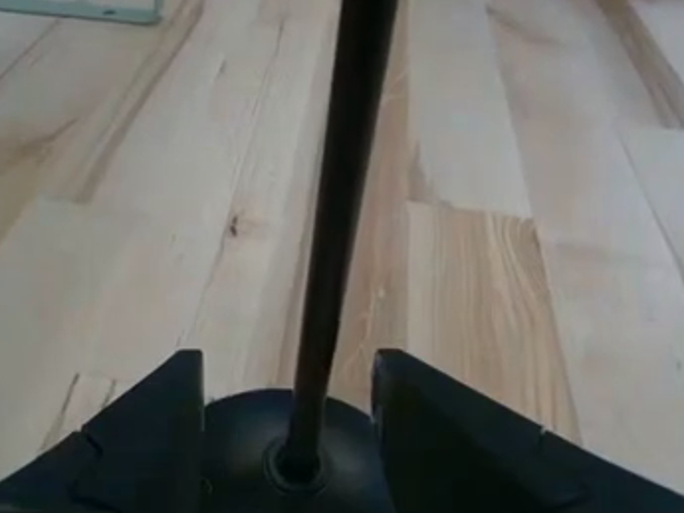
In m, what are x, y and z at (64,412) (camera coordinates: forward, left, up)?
(0.156, 0.072, -0.041)

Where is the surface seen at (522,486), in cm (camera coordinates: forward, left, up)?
(6.6, -1.7, -2.3)

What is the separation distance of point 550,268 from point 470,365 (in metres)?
0.056

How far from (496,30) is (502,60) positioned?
0.125ft

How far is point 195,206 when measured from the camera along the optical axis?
0.227 metres

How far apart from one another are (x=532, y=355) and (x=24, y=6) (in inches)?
12.62

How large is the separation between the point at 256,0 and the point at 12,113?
17.4cm

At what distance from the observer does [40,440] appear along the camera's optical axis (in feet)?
0.490

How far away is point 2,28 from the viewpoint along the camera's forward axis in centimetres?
32.0

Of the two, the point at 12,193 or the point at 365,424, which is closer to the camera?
the point at 365,424

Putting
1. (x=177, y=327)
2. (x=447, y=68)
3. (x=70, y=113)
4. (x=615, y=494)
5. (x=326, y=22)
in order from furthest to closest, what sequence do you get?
(x=326, y=22) > (x=447, y=68) > (x=70, y=113) > (x=177, y=327) > (x=615, y=494)

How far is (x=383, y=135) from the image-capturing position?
0.279 m

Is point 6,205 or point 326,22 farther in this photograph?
point 326,22

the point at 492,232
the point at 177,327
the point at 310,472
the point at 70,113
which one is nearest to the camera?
the point at 310,472

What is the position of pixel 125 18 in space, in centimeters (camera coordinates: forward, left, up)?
(33.9, 11.8, 13.0)

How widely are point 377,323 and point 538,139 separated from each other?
137 mm

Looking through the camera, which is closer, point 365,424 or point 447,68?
point 365,424

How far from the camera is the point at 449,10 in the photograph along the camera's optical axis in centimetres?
39.3

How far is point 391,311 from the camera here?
20.1 cm

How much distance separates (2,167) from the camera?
230mm

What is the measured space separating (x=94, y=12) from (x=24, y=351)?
24.4 cm

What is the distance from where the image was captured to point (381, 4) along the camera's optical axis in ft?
0.214

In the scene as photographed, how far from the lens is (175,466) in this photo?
75mm
